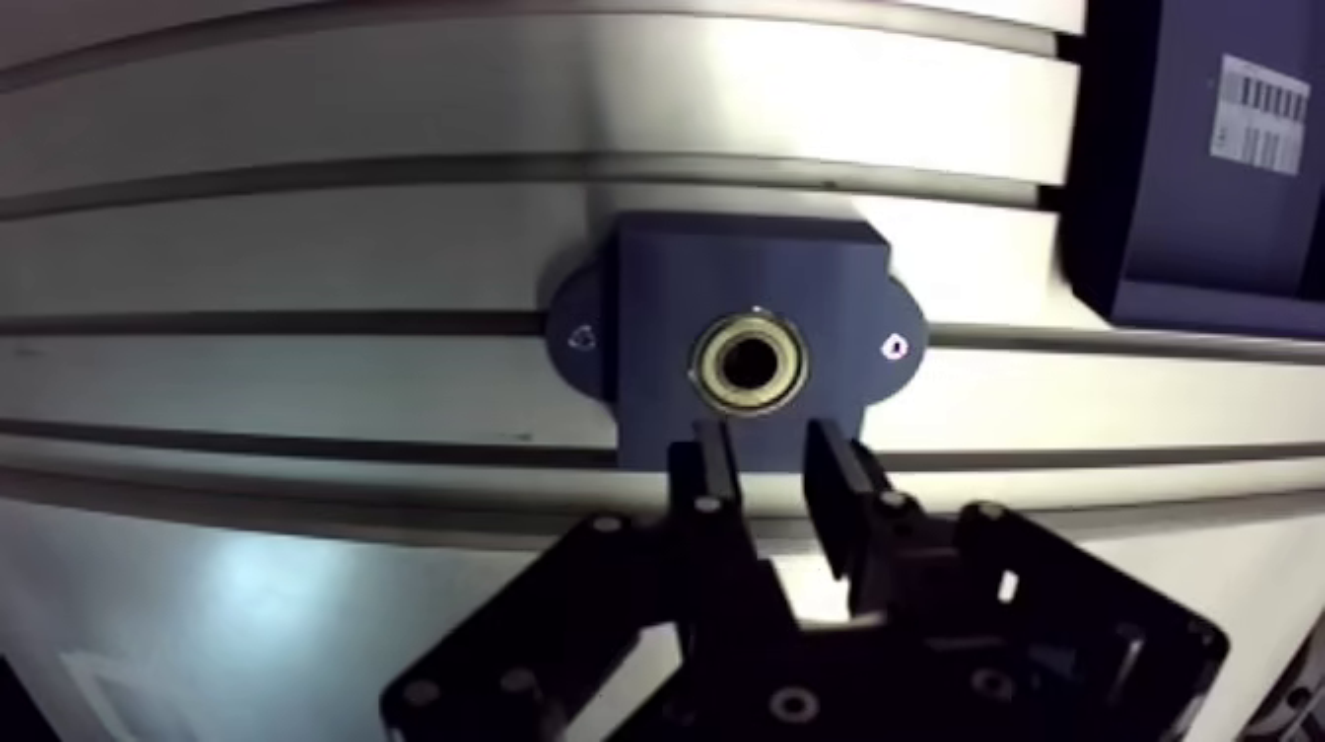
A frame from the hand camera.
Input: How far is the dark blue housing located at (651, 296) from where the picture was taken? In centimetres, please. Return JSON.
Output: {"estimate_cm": 20.4}
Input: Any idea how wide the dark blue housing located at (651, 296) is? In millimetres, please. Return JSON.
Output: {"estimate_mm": 66}
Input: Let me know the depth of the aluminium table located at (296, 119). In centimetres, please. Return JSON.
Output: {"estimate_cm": 20.4}
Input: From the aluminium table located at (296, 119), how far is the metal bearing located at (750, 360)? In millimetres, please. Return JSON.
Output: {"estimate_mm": 154}
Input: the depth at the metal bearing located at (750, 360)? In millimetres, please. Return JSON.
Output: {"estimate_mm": 214}
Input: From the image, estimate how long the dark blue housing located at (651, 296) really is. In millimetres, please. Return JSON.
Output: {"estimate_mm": 119}
